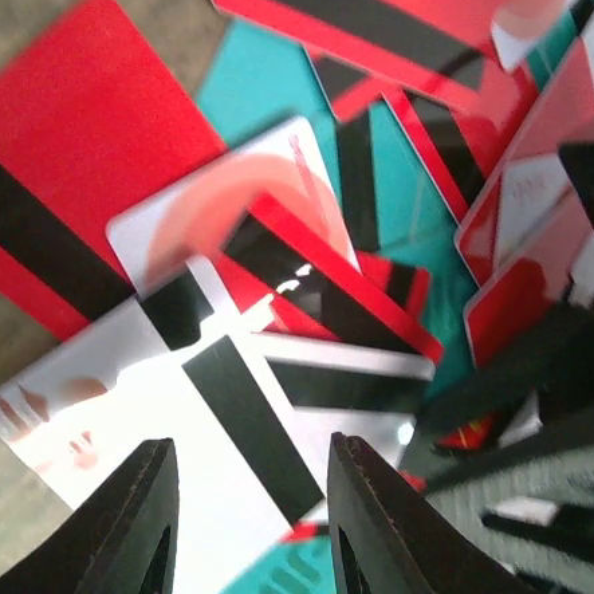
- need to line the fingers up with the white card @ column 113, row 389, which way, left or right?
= left
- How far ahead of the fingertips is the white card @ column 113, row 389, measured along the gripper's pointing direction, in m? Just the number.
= 0.019
